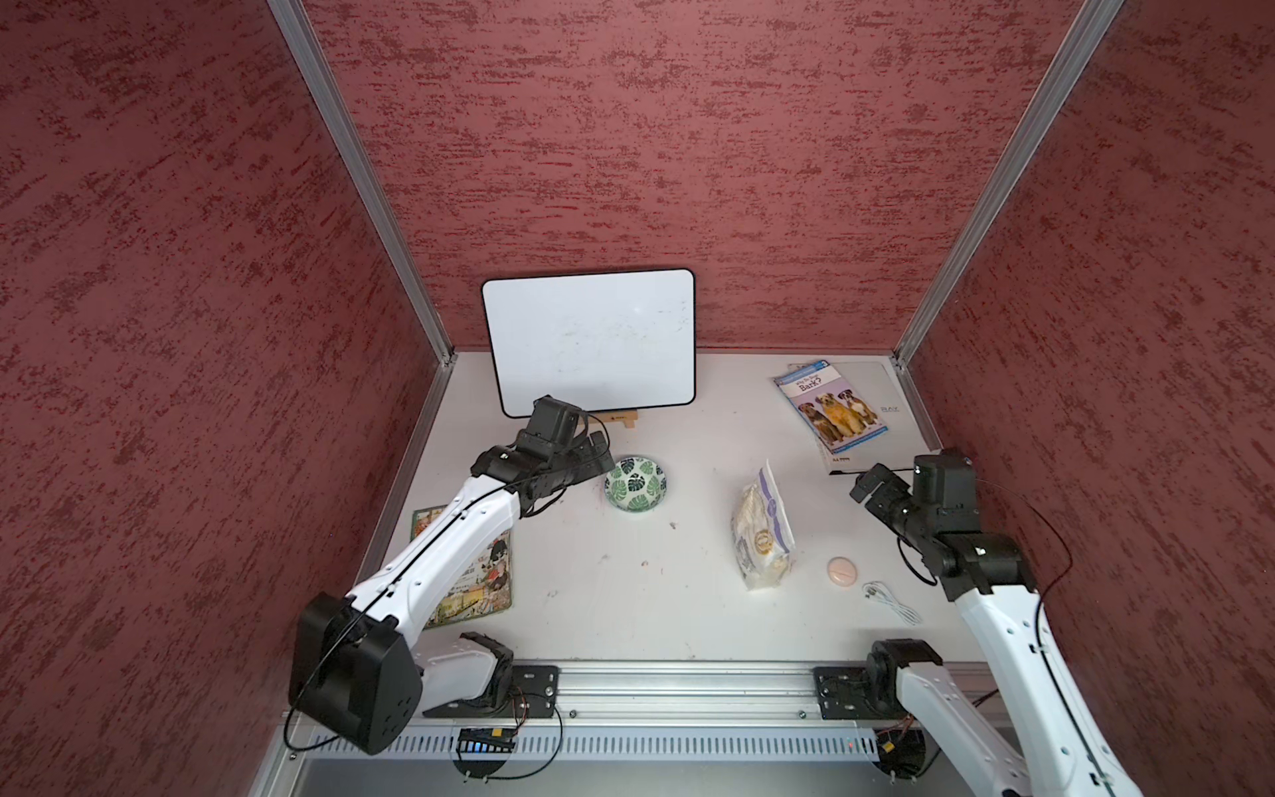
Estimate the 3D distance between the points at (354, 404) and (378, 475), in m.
0.178
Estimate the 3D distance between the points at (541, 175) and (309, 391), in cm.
55.6
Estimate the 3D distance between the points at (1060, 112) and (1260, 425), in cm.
57.2
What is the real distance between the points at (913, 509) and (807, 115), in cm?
66.8
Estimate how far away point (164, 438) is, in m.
0.552
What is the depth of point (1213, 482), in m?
0.578
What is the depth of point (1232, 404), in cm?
56.2
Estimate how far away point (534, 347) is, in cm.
97.3
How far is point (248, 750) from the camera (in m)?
0.671
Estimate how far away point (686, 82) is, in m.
0.793
